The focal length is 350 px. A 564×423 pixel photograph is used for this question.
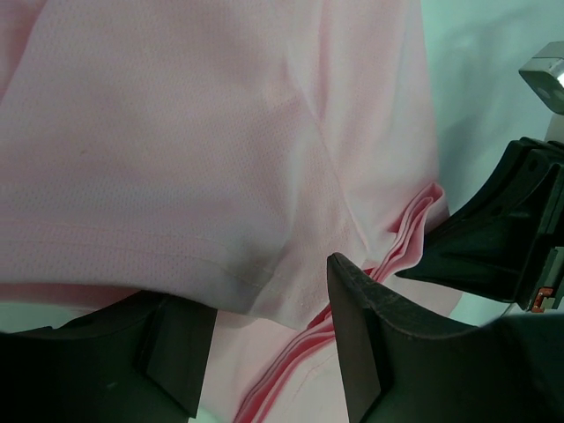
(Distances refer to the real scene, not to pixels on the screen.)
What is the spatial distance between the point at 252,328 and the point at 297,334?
37 mm

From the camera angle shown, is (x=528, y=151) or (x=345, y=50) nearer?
(x=345, y=50)

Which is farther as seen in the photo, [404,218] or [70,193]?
[404,218]

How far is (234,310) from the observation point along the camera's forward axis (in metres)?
0.13

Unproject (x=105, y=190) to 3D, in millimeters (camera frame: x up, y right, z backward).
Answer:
(8, -53, -101)

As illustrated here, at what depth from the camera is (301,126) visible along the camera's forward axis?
0.472ft

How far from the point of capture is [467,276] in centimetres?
24.1

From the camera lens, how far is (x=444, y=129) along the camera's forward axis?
0.26 metres

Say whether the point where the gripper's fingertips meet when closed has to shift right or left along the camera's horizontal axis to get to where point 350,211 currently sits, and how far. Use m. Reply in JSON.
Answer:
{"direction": "right", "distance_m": 0.042}

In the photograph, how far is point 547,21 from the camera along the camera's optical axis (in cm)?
32.5

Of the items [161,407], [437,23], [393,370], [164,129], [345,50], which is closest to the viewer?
[393,370]

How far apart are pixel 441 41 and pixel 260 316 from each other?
0.687 feet

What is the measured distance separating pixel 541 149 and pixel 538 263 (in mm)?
75

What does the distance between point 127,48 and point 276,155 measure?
0.203 feet

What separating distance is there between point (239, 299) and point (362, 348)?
61 mm

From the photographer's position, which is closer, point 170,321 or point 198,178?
point 170,321

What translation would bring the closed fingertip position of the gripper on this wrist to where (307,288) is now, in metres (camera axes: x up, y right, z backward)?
(-0.018, 0.016, -0.013)

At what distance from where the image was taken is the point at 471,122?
0.954 feet

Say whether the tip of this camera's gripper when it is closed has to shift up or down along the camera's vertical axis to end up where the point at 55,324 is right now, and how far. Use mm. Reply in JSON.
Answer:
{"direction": "down", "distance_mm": 21}

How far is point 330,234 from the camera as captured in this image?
167 millimetres

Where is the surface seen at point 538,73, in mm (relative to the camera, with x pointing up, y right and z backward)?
(94, 166, -224)

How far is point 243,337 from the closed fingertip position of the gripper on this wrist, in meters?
0.05

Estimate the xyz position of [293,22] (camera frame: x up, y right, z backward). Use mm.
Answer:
(76, 4, -135)

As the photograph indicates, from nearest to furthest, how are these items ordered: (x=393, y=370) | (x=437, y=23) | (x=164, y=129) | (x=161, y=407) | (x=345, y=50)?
(x=393, y=370) → (x=161, y=407) → (x=164, y=129) → (x=345, y=50) → (x=437, y=23)

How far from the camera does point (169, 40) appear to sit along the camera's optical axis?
0.11 metres

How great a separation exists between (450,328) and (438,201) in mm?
195

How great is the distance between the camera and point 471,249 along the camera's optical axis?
0.23 metres
